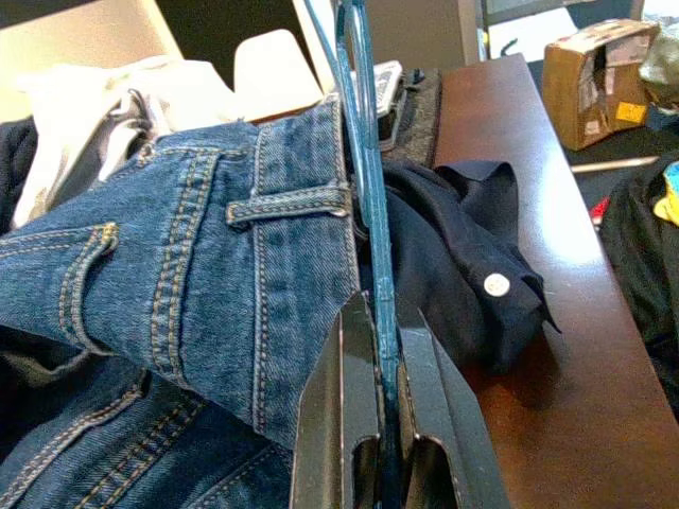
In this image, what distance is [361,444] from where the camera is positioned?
0.213 feet

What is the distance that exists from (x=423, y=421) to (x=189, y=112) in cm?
38.1

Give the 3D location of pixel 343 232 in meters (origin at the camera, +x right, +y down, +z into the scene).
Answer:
(0.001, -0.005, 0.151)

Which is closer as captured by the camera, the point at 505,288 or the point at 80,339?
the point at 80,339

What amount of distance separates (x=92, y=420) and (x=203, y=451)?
5.2cm

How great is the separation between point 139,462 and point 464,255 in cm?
18.3

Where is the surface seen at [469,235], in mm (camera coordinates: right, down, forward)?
(71, -6, 235)

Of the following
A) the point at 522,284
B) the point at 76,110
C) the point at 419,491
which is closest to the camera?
the point at 419,491

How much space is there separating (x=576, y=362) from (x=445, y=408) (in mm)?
197

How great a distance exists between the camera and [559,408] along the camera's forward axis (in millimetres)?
214

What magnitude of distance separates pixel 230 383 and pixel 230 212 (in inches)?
2.38

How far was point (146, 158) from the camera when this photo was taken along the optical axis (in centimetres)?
18.3

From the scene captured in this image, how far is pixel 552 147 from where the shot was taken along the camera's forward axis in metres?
0.405

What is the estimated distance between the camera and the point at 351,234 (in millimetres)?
151

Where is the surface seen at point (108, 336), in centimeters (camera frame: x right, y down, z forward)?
(-7.9, 3.0, 14.7)

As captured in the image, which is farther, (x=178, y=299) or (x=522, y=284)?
(x=522, y=284)

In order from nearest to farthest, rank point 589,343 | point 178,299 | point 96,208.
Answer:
point 178,299 < point 96,208 < point 589,343

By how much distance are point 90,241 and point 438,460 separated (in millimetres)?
151

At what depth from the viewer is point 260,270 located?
0.489ft

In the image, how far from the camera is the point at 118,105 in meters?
0.340

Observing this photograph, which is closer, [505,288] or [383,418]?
[383,418]

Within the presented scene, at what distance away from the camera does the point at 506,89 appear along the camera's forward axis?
533 mm

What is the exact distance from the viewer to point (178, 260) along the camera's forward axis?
0.496 ft
